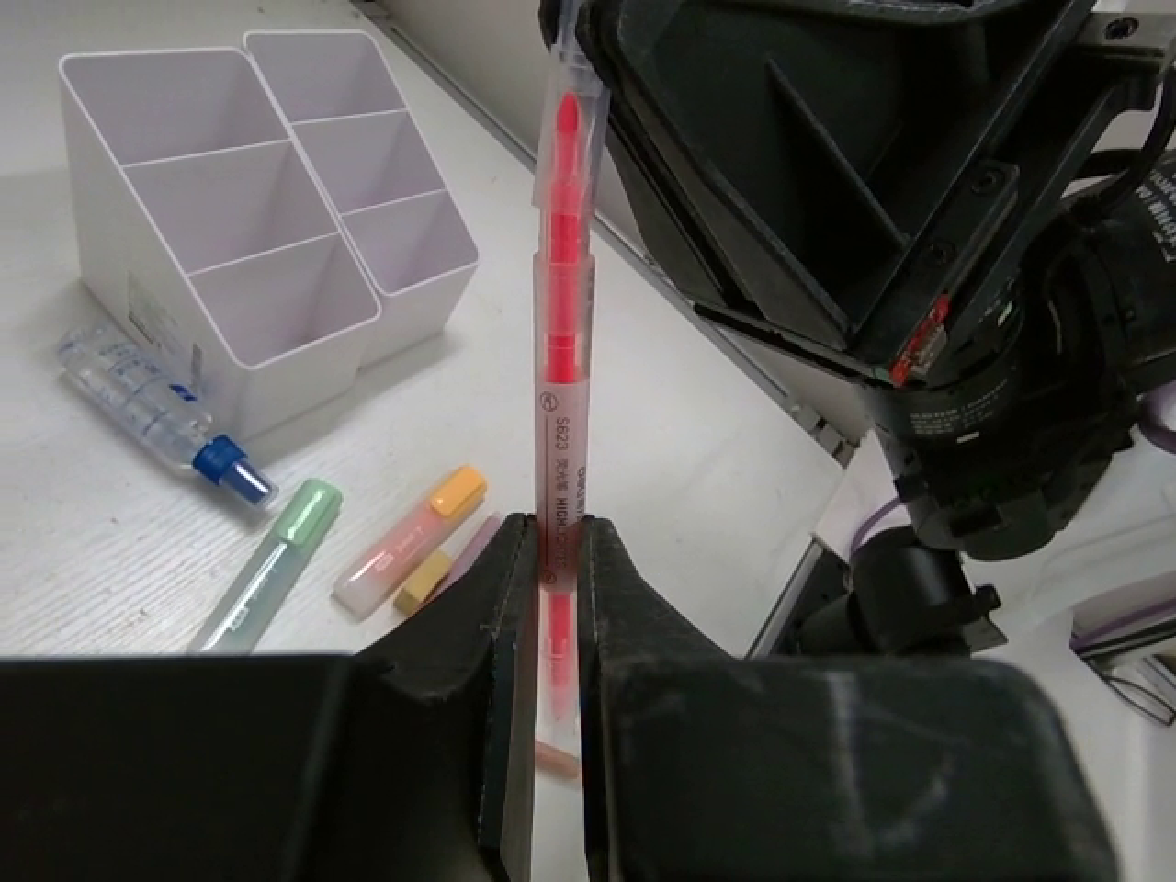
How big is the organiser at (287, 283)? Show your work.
True size ≈ 21.6 cm
Opposite edges: (86, 282), (413, 123)
Apparent size = √((413 − 86)² + (282 − 123)²) = 364 px
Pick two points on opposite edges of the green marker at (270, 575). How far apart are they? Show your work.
True size ≈ 2.3 cm
Opposite edges: (250, 561), (289, 588)
Apparent size = √((289 − 250)² + (588 − 561)²) = 47 px
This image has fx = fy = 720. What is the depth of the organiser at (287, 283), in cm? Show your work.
Depth = focal length × true size ÷ apparent size = 720 × 21.6 ÷ 364 = 42.7 cm
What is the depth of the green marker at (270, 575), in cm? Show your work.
Depth = focal length × true size ÷ apparent size = 720 × 2.3 ÷ 47 = 35.2 cm
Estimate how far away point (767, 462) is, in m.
0.623
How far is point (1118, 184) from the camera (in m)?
0.201
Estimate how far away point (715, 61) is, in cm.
11.3
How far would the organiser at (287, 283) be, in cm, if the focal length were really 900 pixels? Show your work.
Depth = focal length × true size ÷ apparent size = 900 × 21.6 ÷ 364 = 53.4 cm
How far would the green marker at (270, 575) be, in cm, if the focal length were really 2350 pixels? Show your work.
Depth = focal length × true size ÷ apparent size = 2350 × 2.3 ÷ 47 = 115.0 cm
